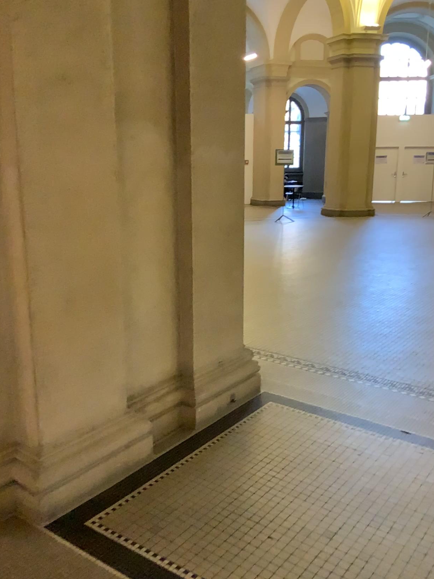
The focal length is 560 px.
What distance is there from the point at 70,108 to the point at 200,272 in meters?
1.25

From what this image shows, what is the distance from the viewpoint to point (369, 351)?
4594 mm

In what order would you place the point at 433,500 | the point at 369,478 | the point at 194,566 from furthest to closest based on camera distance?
the point at 369,478, the point at 433,500, the point at 194,566

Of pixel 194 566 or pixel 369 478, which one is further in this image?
pixel 369 478

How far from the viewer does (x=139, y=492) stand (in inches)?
107

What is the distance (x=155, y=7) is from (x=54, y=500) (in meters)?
2.44

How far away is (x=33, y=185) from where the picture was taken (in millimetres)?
2320

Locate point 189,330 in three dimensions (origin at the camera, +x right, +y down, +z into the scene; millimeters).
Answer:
(-162, 242, 3324)

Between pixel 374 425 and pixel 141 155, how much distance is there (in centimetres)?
206

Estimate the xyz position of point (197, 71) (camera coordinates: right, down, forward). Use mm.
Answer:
(-107, -1192, 3059)

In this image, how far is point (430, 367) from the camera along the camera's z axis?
425cm

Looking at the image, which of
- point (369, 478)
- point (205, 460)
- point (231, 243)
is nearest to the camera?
point (369, 478)

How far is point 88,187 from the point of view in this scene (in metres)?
2.58

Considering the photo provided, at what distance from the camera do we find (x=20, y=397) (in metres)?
2.53

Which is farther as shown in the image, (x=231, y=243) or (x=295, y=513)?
(x=231, y=243)

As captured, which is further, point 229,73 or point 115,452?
point 229,73

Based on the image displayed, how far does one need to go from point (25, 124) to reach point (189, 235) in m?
1.18

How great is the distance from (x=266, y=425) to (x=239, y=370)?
466 mm

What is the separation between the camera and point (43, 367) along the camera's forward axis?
2.51m

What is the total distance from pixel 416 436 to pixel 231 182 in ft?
6.07

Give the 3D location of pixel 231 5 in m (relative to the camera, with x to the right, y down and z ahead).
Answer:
(0.09, -1.64, 3.22)

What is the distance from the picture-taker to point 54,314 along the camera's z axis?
2.51 meters

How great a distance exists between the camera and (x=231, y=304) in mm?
3679
